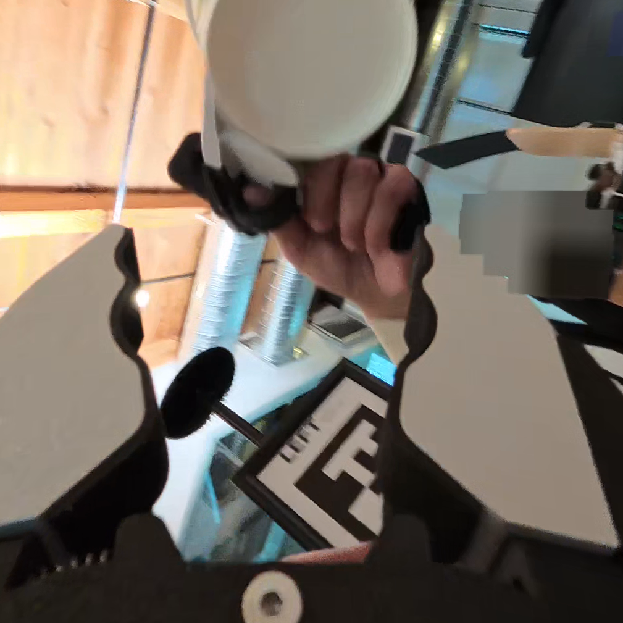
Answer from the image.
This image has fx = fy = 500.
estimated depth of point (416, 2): 442.4 cm
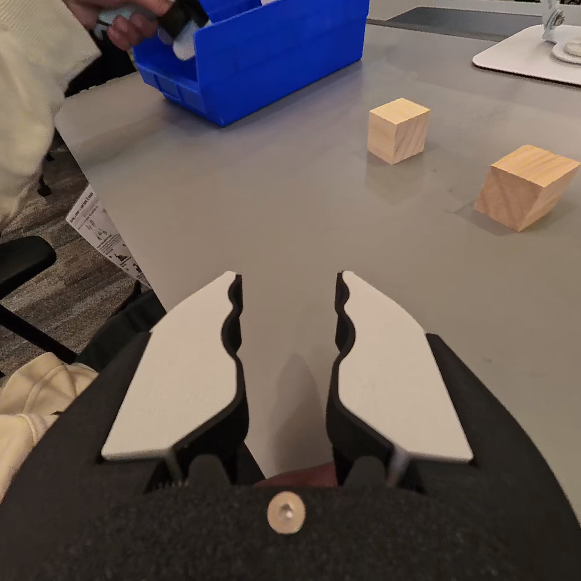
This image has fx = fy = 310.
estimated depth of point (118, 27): 36.7 cm
